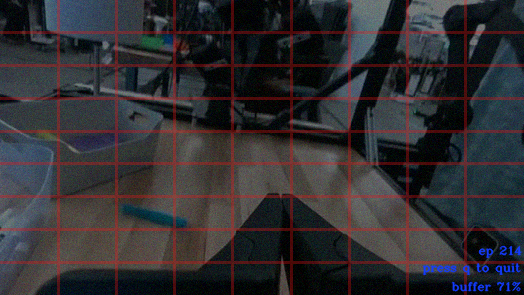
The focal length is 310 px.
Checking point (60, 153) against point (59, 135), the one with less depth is point (60, 153).
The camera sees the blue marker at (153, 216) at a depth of thirty-six centimetres.
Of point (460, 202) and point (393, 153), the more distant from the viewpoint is point (460, 202).
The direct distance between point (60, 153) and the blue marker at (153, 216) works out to thirteen centimetres.
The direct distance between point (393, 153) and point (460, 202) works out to two hundred thirty-eight centimetres.
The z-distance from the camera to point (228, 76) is forty-nine centimetres.
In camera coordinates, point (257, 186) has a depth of fifty centimetres.
